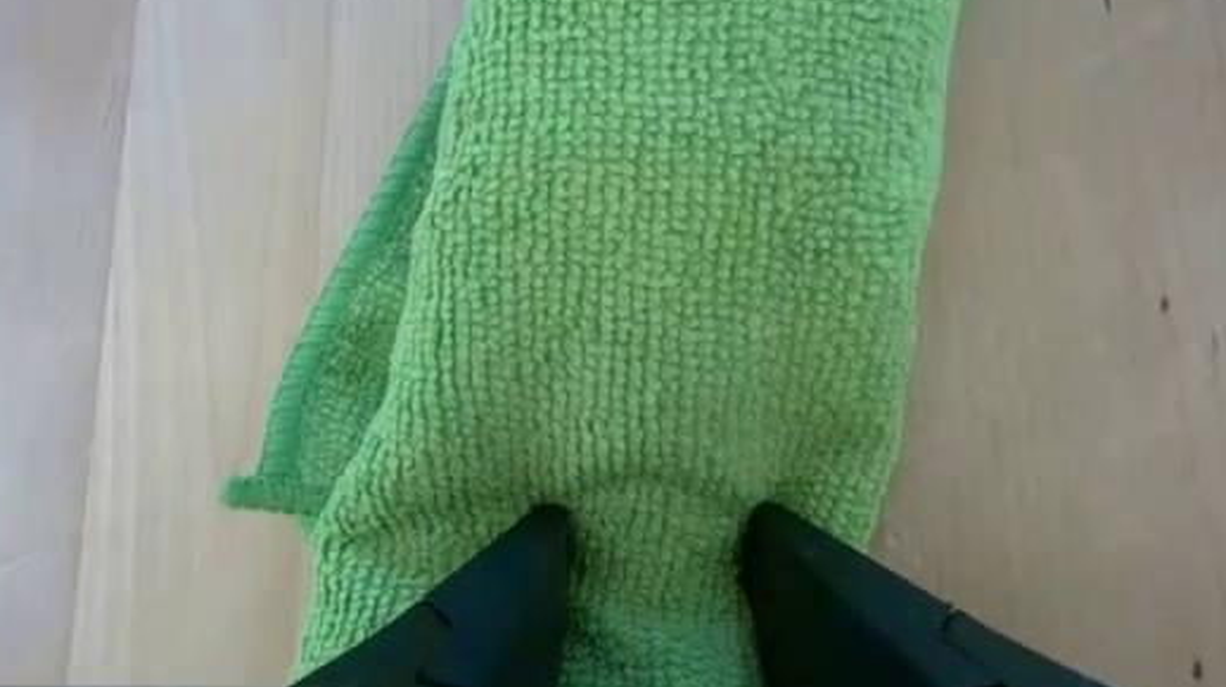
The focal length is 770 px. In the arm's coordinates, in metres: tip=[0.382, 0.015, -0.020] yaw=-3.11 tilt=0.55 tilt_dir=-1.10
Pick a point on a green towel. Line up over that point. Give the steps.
Green towel: pixel (610, 337)
Spot straight below the gripper: (664, 551)
Error right in the image ≈ -0.002 m
Error up in the image ≈ 0.026 m
Image right, in the arm's axes = (cos(yaw), sin(yaw)) = (cos(-3.11), sin(-3.11)) = (-1.000, -0.032)
Image up, in the arm's axes = (-sin(yaw), cos(yaw)) = (0.032, -1.000)
Move = error right × image right + error up × image up = -0.002 × (-1.000, -0.032) + 0.026 × (0.032, -1.000) = (0.003, -0.026) m
Goal = tip + move = (0.382, 0.015) + (0.003, -0.026) = (0.385, -0.011) m
Length of the move = √(0.003² + (-0.026)²) = 0.026 m
Lined up already (within 0.02 m)? 0.026 ≥ 0.02, so no
